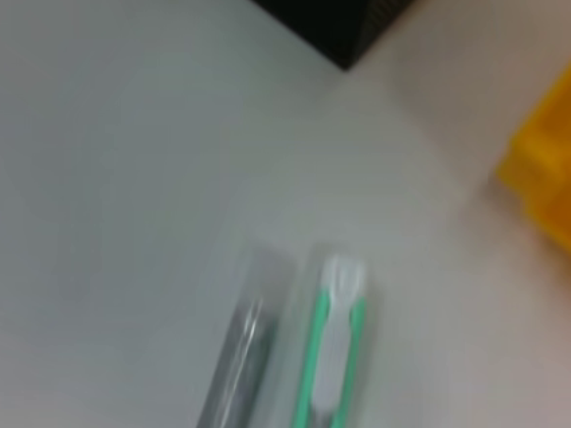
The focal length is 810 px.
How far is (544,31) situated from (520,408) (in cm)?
13.4

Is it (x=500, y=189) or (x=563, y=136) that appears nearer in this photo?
(x=563, y=136)

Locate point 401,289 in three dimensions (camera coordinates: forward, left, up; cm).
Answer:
(26.5, -3.7, -2.4)

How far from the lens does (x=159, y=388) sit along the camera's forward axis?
0.817ft

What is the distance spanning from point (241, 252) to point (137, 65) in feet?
0.26

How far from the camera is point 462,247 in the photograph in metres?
0.27

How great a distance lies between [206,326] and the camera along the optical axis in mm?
256

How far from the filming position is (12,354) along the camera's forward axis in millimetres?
249

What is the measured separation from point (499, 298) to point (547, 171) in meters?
0.05

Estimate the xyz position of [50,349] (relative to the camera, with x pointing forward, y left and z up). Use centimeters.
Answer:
(25.0, 7.3, -4.2)

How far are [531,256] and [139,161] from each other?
133 mm

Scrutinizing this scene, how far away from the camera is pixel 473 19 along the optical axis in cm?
29.9

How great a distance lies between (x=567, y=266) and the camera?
271 mm

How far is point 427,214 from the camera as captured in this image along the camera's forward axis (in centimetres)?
27.4

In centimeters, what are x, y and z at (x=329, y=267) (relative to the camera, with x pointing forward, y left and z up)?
(25.9, -1.4, -1.7)

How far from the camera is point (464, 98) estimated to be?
0.29 metres

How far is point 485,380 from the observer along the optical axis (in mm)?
258

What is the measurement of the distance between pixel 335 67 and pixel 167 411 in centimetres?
13.0

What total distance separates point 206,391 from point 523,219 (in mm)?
118
